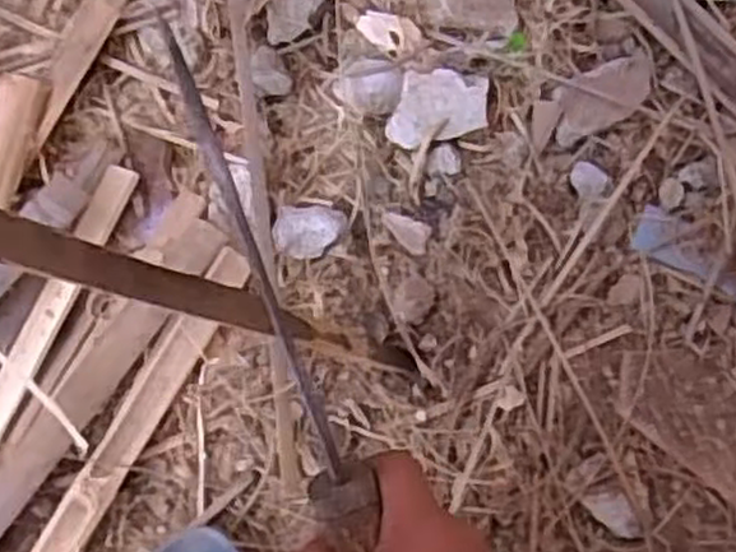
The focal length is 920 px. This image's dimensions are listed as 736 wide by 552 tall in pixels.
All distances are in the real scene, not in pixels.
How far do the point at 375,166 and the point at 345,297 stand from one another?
0.338ft

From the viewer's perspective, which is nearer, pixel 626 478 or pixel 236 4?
pixel 626 478

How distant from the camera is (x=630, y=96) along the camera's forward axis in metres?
0.672

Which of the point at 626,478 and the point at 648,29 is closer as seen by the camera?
the point at 626,478

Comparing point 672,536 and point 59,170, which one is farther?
point 59,170

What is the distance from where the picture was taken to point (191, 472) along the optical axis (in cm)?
66.6

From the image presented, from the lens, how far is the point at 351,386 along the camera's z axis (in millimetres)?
674

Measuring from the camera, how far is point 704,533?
2.059 feet

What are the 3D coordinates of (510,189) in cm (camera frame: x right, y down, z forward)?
(11.0, -6.7, 70.0)

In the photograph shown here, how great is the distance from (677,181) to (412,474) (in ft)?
1.212

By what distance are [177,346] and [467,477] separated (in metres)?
0.218

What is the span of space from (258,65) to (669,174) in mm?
336

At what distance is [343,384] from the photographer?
674mm

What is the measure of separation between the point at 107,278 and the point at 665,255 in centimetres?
41.8

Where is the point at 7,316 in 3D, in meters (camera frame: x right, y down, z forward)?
(-0.247, 0.027, 0.678)

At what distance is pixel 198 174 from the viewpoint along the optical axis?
0.701 m

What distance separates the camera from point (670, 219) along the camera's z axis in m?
0.673

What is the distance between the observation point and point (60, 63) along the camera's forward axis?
71.9cm

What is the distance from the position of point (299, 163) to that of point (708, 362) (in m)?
0.341

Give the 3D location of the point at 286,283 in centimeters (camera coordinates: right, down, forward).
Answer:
(-5.9, 0.5, 69.1)

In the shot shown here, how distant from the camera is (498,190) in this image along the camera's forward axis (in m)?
0.703
